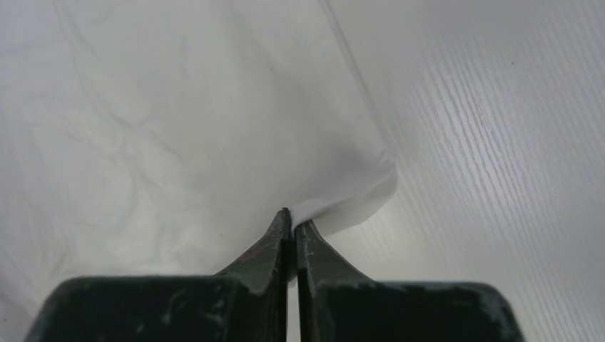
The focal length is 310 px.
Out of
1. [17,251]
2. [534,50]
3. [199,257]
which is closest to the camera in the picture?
[534,50]

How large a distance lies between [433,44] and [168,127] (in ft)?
0.649

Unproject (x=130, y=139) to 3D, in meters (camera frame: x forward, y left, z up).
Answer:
(0.253, 0.142, 0.028)

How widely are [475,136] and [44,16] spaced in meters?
0.336

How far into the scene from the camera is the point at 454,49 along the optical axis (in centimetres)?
18.1

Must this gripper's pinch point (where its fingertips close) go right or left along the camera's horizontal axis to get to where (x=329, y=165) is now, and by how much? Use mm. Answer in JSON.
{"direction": "right", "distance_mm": 22}

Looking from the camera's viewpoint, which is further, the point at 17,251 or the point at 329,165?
the point at 17,251

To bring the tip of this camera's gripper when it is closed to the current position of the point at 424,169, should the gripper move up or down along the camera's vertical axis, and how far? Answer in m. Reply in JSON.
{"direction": "up", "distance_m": 0.023}

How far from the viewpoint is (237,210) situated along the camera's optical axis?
24.4cm

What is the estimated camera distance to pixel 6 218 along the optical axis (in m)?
0.315

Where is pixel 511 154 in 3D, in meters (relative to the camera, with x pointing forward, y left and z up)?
(0.187, -0.128, 0.012)

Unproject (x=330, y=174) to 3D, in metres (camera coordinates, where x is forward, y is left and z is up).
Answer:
(0.218, -0.020, -0.001)

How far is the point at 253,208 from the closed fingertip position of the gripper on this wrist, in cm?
9.8

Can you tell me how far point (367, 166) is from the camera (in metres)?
0.210

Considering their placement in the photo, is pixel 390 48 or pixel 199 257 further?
pixel 199 257

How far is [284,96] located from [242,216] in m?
0.099

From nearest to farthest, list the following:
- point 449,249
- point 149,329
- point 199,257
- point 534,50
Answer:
point 149,329, point 534,50, point 449,249, point 199,257

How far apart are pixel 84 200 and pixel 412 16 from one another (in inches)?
12.19

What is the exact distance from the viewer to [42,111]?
270 millimetres

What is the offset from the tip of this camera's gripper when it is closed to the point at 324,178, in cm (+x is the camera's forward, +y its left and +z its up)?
(7.1, -1.9, 1.7)

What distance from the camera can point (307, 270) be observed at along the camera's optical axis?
7.8cm

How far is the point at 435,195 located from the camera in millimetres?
204

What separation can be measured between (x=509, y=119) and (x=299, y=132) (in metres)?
0.131

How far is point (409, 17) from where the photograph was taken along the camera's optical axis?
18.3 cm

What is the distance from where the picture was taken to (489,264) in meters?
0.206

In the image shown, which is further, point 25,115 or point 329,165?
point 25,115

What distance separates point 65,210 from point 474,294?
0.357 m
